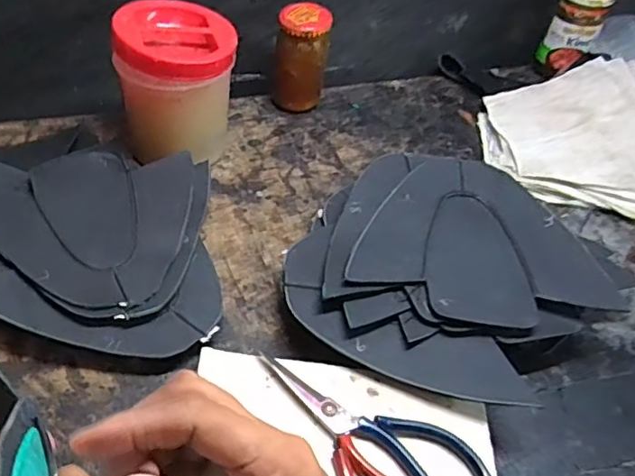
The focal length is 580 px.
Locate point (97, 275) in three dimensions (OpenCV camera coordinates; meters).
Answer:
(-0.189, 0.032, 0.474)

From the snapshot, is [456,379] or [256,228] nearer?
[456,379]

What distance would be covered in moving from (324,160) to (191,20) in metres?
0.210

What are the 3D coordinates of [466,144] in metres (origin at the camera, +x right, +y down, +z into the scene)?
(0.169, -0.107, 0.739)

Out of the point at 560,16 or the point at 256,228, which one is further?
the point at 560,16

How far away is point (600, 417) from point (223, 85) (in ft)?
1.495

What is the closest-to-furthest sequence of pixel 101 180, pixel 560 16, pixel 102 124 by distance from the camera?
pixel 101 180 < pixel 102 124 < pixel 560 16

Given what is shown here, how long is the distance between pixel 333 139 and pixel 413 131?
0.102 metres

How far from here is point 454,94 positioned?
820 mm

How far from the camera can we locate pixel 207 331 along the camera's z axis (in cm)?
47.7

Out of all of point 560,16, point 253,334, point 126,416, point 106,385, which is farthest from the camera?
point 560,16

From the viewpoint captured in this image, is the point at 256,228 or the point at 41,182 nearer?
the point at 41,182

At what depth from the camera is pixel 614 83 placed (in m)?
0.767

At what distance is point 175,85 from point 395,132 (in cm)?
29.5

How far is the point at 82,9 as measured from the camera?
67.1cm

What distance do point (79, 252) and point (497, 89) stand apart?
0.573 metres

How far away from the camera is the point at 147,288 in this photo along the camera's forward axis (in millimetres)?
473

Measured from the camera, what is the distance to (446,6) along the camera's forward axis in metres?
0.831

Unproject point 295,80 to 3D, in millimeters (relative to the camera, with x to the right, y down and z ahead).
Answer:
(-32, -186, 718)

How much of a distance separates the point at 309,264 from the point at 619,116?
1.469 feet

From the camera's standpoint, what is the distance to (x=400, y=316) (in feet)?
1.603

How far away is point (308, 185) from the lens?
658 mm

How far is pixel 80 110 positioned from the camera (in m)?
0.742
